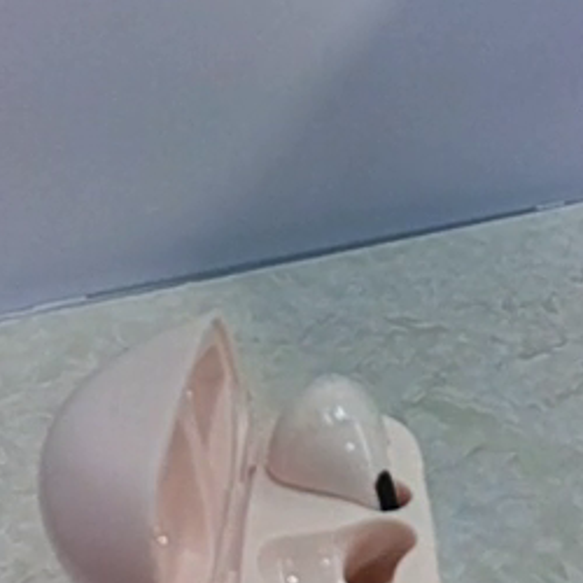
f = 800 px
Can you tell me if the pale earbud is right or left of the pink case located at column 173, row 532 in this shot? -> right
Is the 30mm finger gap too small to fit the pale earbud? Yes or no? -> no
